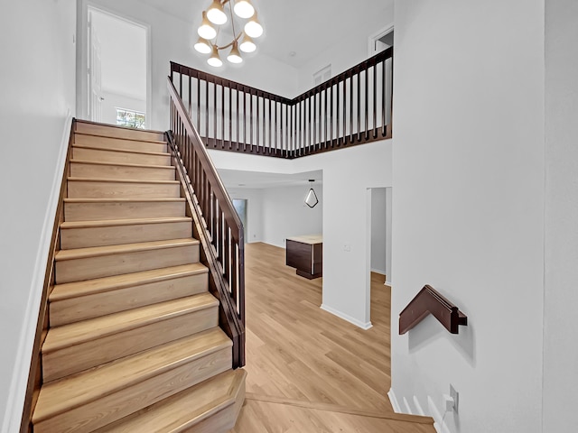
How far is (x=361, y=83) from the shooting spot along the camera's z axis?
443 cm

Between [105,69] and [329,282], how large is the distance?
6.68 m

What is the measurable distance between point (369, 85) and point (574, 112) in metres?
4.39

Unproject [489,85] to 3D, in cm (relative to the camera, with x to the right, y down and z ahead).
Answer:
(78, -51, 97)

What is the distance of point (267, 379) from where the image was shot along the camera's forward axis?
7.69 ft

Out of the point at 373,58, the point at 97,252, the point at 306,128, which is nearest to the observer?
the point at 97,252

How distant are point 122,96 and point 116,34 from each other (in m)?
2.64

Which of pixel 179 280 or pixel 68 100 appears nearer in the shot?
pixel 179 280

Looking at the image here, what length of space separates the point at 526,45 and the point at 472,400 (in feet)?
4.31

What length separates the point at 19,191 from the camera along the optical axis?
1034mm

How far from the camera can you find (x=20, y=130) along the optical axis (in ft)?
3.45

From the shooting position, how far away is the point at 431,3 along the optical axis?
1.45 m

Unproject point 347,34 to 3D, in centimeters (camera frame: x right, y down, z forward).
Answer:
(107, -336, 461)

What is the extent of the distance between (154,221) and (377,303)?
371cm

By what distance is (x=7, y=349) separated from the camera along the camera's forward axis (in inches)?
34.3

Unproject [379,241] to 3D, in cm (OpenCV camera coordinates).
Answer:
(224, 61, 618)

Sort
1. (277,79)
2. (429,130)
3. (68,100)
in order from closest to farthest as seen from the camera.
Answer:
(429,130) < (68,100) < (277,79)

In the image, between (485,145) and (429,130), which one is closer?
(485,145)

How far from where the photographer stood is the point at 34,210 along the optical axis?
125cm

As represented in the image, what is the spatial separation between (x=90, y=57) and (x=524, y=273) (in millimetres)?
5095

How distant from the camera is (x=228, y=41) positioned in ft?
16.0

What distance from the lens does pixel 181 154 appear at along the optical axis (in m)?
2.91
